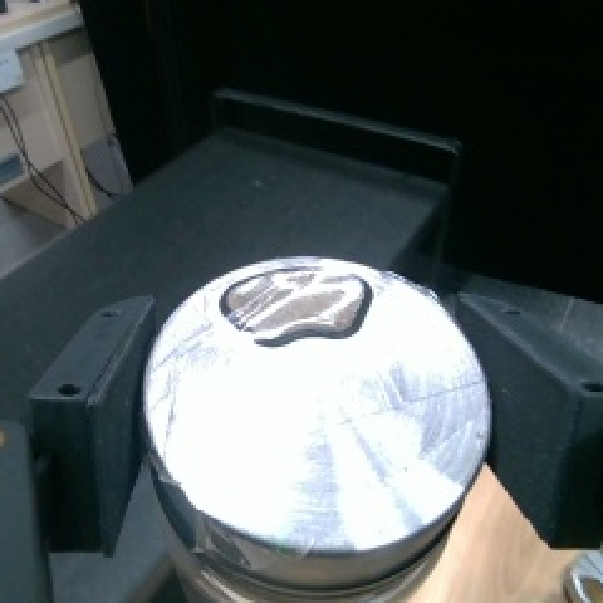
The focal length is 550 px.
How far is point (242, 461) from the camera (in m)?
0.076
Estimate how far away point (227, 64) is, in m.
1.360
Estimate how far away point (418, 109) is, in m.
1.079
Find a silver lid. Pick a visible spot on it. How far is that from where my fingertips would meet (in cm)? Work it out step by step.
Where the fingertips would meet: pixel (295, 338), depth ≈ 11.4 cm
Silver lid: pixel (317, 403), depth ≈ 8.1 cm
Forward = object depth - fingertip depth = 8.1 - 11.4 = -3.3 cm
Right of the fingertips ≈ 0.1 cm
Down from the fingertips ≈ 0.8 cm
Straight-line distance = sqrt(forward^2 + right^2 + down^2) = sqrt((-3.3)^2 + 0.1^2 + 0.8^2) = 3.4 cm
